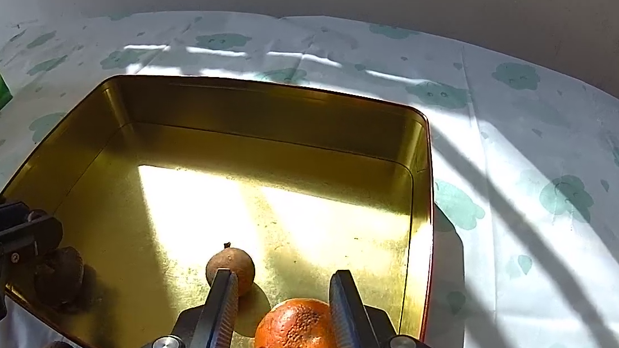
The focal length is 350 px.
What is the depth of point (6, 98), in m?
0.329
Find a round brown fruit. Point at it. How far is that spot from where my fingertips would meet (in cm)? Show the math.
Where the fingertips would meet: at (284, 287), depth ≈ 12.9 cm
Round brown fruit: at (235, 260), depth ≈ 16.8 cm
Forward = object depth - fingertip depth = 16.8 - 12.9 = 3.9 cm
Right of the fingertips ≈ -2.4 cm
Down from the fingertips ≈ -0.3 cm
Total distance = √(forward² + right² + down²) = √(3.9² + (-2.4)² + (-0.3)²) = 4.6 cm
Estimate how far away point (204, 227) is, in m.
0.203
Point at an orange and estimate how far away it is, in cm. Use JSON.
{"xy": [295, 346], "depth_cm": 12.5}
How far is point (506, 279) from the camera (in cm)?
16.8
